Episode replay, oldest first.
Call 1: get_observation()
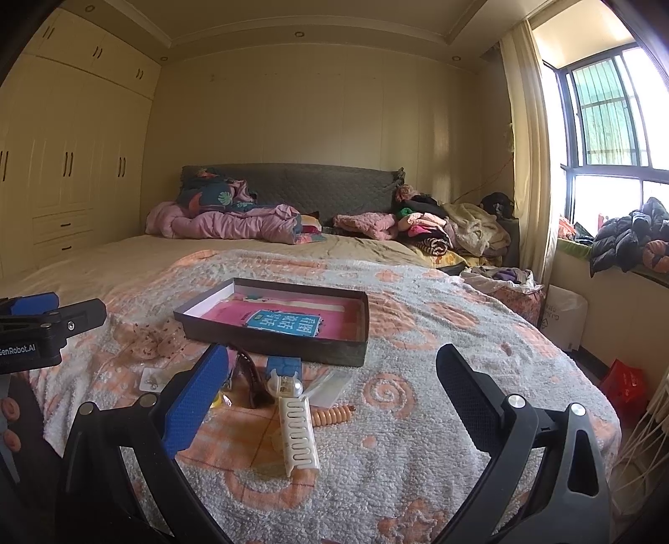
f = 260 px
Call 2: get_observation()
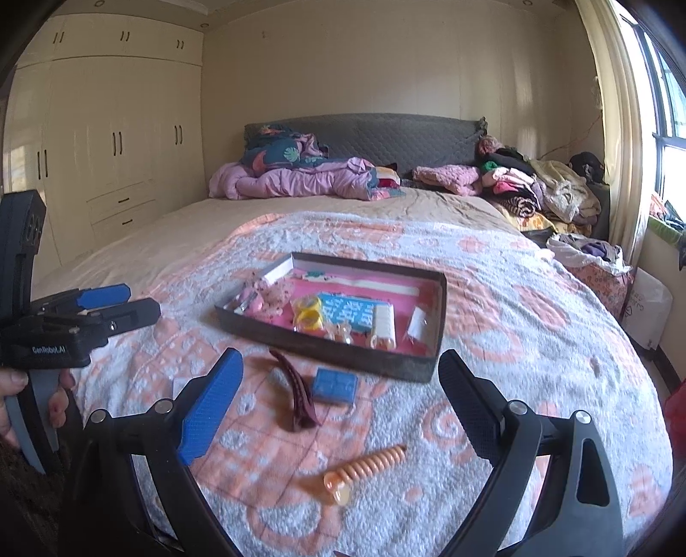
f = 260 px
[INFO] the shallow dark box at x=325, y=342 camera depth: 0.29 metres
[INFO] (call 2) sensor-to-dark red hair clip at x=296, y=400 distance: 0.23 metres
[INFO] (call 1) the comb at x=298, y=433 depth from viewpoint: 0.18 metres
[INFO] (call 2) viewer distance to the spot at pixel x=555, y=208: 1.19 metres
